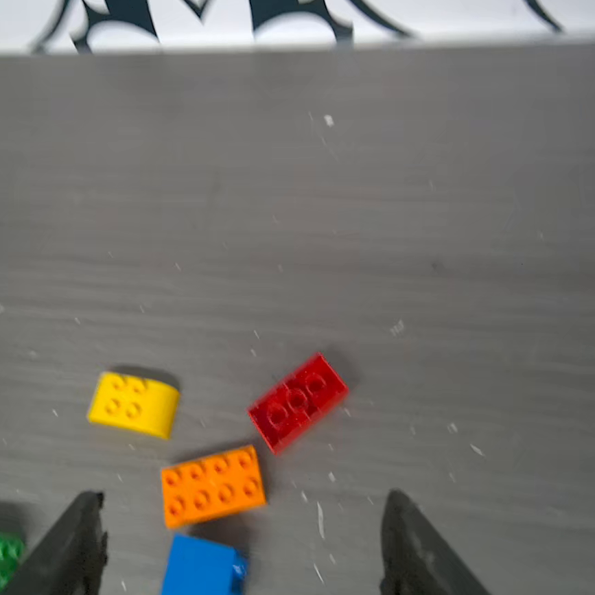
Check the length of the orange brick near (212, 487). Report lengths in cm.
Physically, the orange brick near (212, 487) is about 6cm in length.
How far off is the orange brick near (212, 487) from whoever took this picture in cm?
The camera sees the orange brick near (212, 487) at a depth of 28cm.
